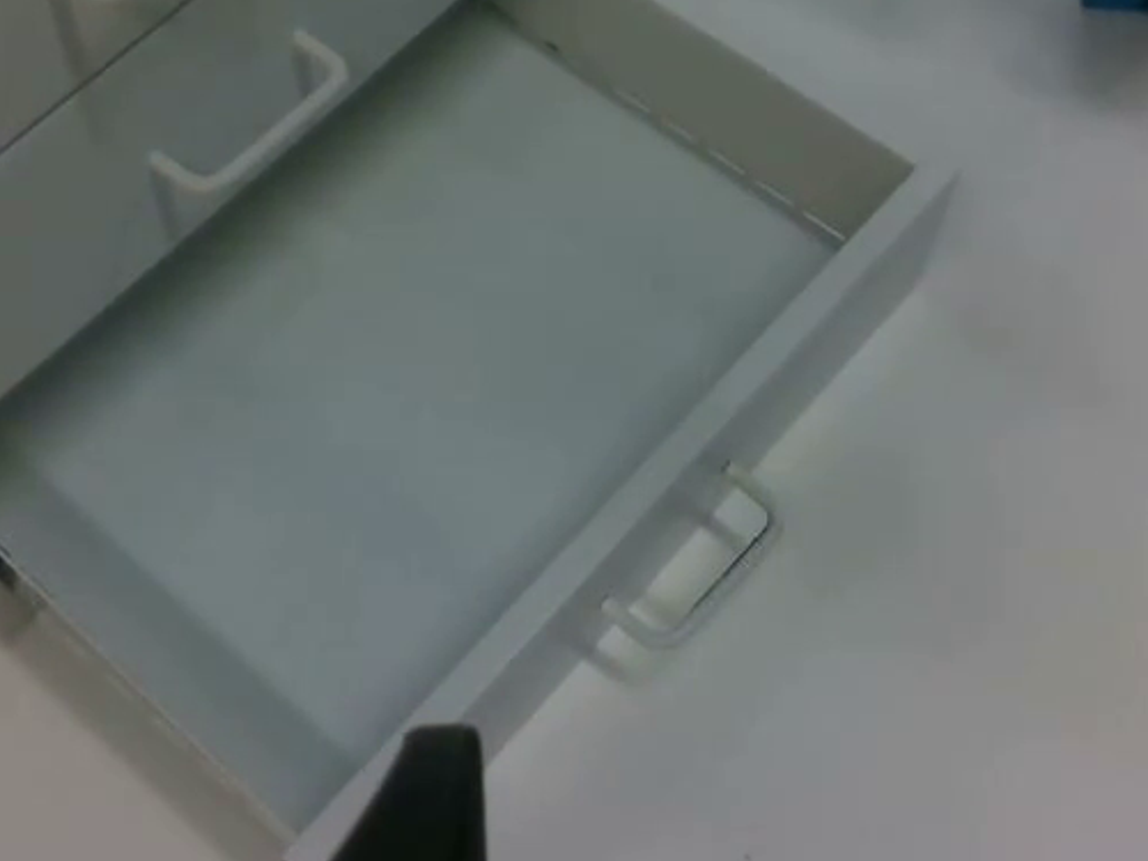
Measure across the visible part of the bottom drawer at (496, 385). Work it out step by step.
Physical size ≈ 32.2 cm
Edge pixels: (143, 691), (817, 108)
Size in pixels = √((817 - 143)² + (691 - 108)²) = 891 px
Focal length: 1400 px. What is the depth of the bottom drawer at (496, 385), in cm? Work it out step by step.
Depth = focal length × physical size / size in pixels = 1400 × 32.2 / 891 = 50.6 cm
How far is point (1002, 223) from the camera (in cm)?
54.9
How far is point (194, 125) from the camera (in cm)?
44.9
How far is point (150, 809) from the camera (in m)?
0.47
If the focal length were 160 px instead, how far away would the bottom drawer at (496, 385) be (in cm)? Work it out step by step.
Depth = focal length × physical size / size in pixels = 160 × 32.2 / 891 = 5.8 cm
